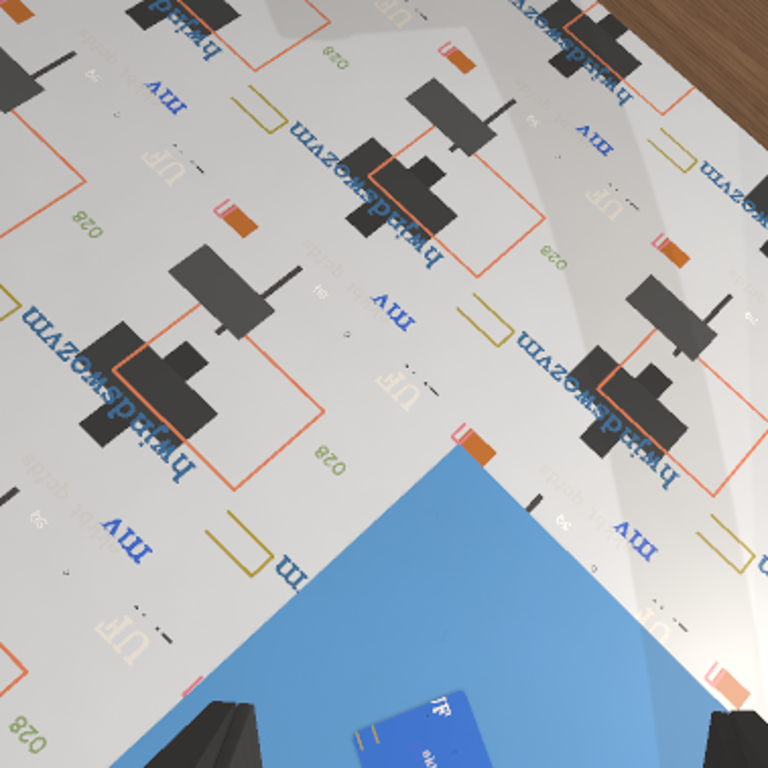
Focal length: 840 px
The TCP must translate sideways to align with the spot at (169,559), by 142 mm left.
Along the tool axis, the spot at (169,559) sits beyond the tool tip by 238 mm.
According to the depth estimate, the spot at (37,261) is 409 mm from the camera.
